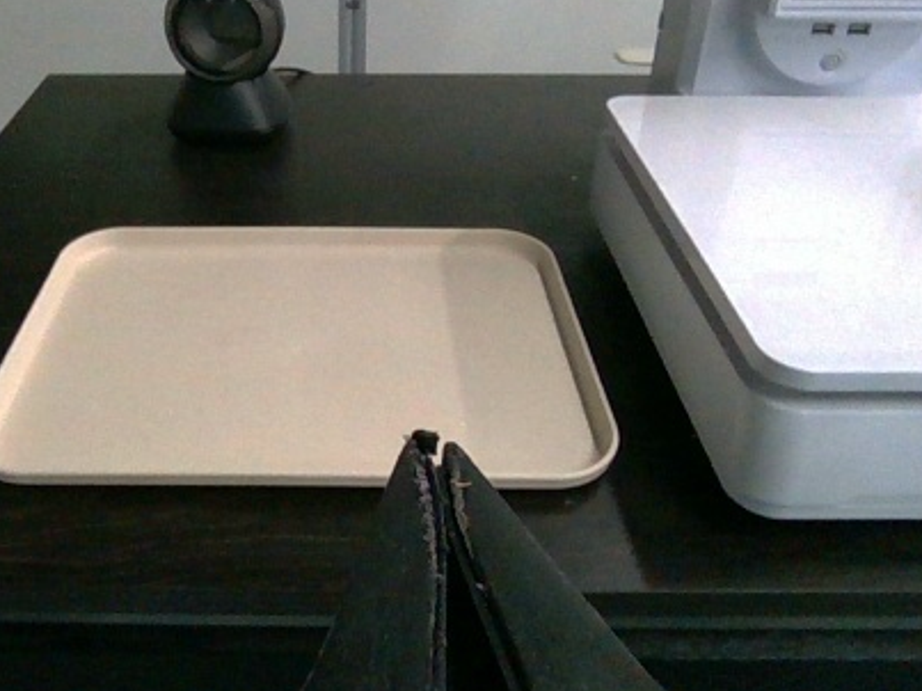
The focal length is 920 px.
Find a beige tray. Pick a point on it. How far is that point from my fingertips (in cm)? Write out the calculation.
Where the fingertips would meet: at (428, 471), depth ≈ 10.0 cm
Beige tray: at (179, 358), depth ≈ 49.2 cm
Ahead = object depth - fingertip depth = 49.2 - 10.0 = 39.2 cm
Right of the fingertips ≈ -9.9 cm
Down from the fingertips ≈ 2.8 cm
Straight-line distance = √(ahead² + right² + down²) = √(39.2² + (-9.9)² + 2.8²) = 40.5 cm
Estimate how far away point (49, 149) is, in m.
0.71
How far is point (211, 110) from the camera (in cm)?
71.7
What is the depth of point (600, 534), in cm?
38.7
